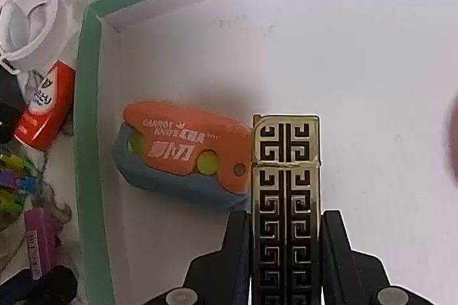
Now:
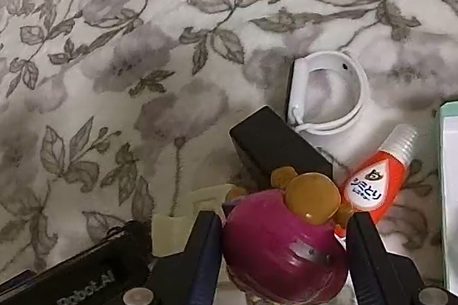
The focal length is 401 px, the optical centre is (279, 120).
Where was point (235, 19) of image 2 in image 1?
out of view
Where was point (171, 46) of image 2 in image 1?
out of view
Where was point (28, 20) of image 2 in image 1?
out of view
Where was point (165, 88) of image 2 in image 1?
out of view
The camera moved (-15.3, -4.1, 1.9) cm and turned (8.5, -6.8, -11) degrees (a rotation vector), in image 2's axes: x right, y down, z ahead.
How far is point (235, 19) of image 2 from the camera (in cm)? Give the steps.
In image 1: out of view, so can't triangulate
Depth by eye ≈ 29.4 cm
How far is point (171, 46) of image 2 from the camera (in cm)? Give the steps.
In image 1: out of view, so can't triangulate
Depth by eye ≈ 29.7 cm
